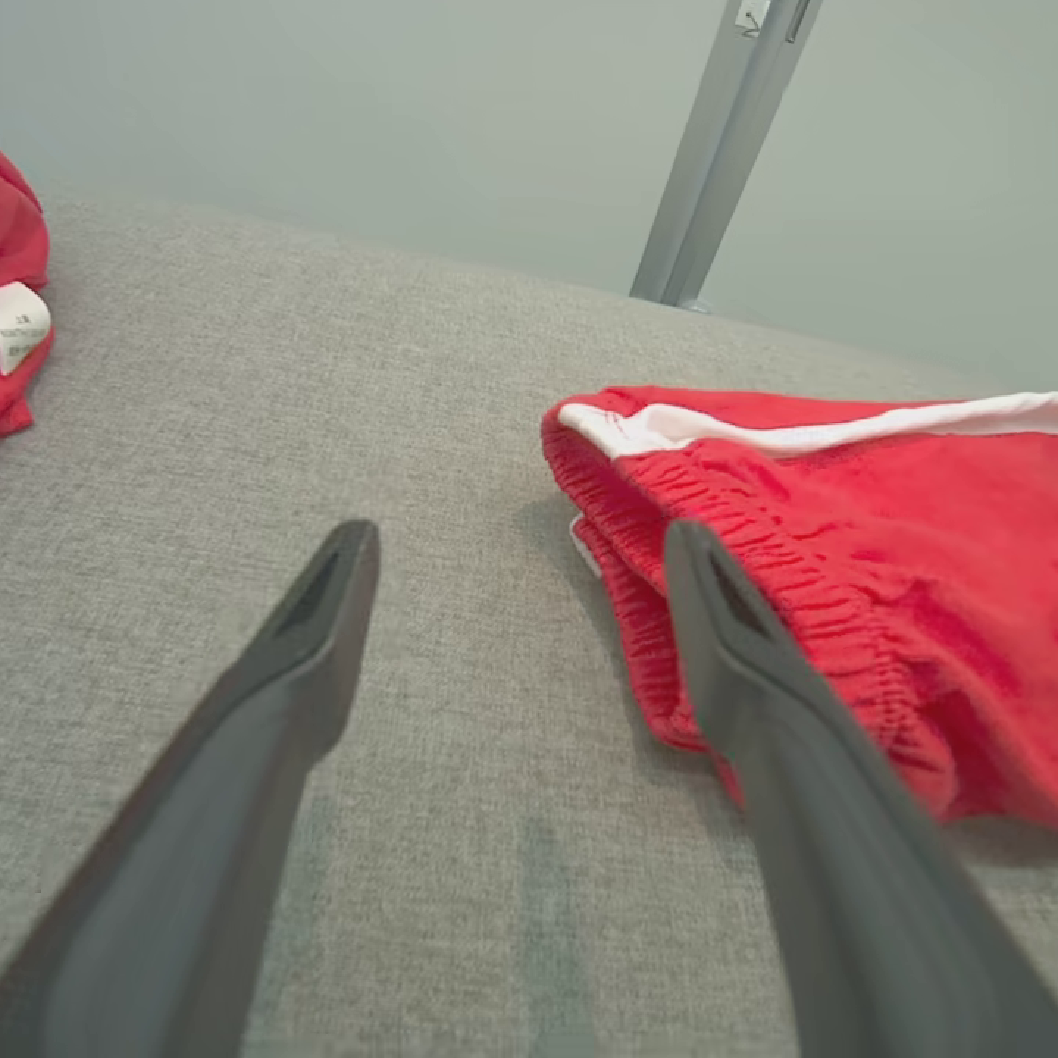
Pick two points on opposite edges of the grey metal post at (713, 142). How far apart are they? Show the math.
Actual size ≈ 6.9 cm
Edge pixels: (683, 131), (756, 160)
Size in pixels = √((756 - 683)² + (160 - 131)²) = 79 px
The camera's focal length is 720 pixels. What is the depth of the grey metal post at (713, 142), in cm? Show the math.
Distance = focal length · actual size / size in pixels = 720 · 6.9 / 79 = 62.9 cm
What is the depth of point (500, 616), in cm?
18.8
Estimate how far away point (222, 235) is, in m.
0.326
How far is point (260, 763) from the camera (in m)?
0.069
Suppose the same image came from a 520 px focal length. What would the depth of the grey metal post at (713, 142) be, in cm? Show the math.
Distance = focal length · actual size / size in pixels = 520 · 6.9 / 79 = 45.4 cm
